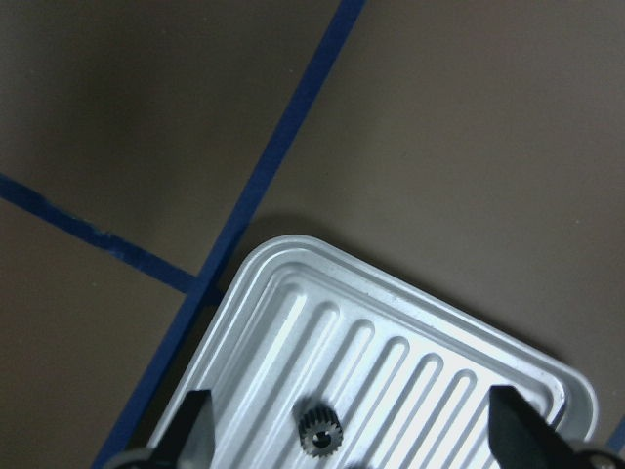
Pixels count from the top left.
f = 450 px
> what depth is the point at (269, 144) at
21.5 cm
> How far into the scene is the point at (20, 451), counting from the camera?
22.7 cm
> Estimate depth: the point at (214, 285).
22.3 cm
